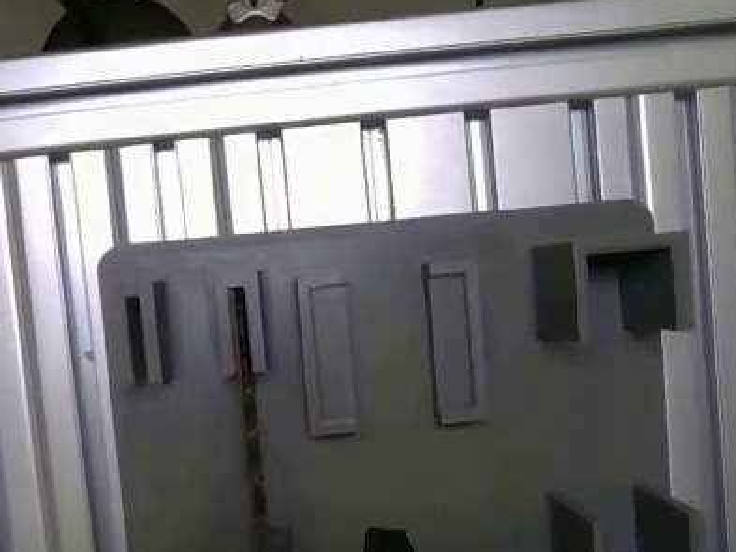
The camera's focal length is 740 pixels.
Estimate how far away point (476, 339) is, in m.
0.266
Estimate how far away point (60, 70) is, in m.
0.276
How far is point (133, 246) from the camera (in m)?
0.273
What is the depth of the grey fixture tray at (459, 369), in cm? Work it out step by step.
True size ≈ 20.5 cm
Edges: (124, 504), (665, 454)
Size in pixels = √((665 − 124)² + (504 − 454)²) = 543 px
Depth = focal length × true size / size in pixels = 740 × 20.5 / 543 = 27.9 cm
